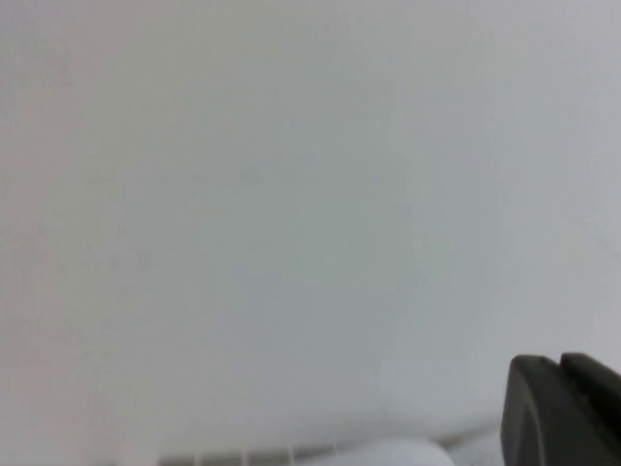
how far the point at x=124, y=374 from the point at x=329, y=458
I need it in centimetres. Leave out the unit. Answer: 24.2
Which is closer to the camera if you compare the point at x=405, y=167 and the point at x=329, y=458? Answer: point at x=405, y=167
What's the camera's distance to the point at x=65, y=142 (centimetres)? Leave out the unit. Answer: 46.0
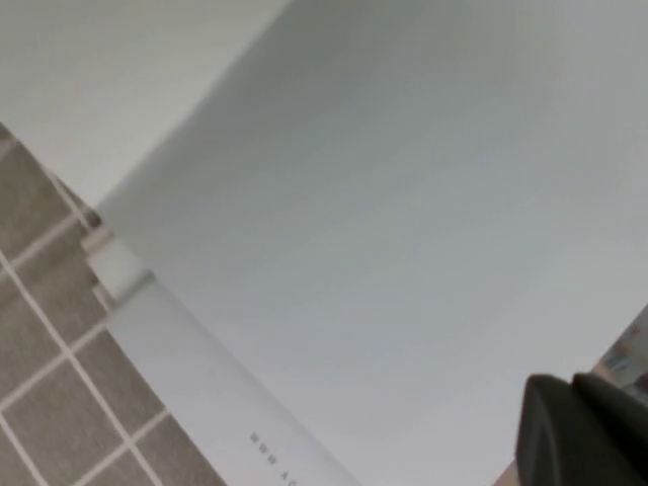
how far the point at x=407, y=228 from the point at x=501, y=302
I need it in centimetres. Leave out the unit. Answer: 4.7
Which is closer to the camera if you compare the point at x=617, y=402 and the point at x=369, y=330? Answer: point at x=617, y=402
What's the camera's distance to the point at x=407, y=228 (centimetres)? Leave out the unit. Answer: 24.6
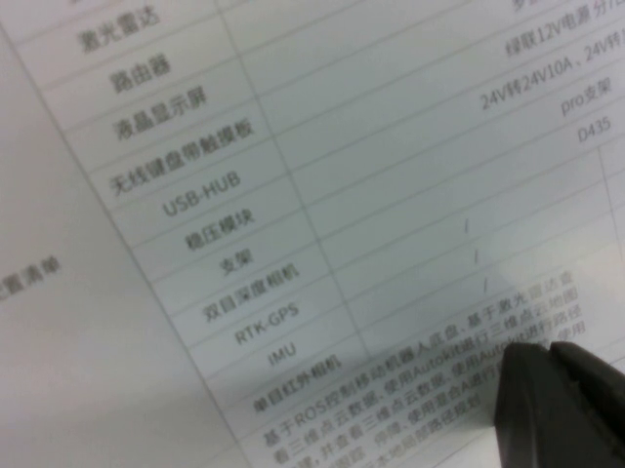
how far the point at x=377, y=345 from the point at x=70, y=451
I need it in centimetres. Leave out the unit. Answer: 5.4
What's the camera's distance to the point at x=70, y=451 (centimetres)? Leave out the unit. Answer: 9.6
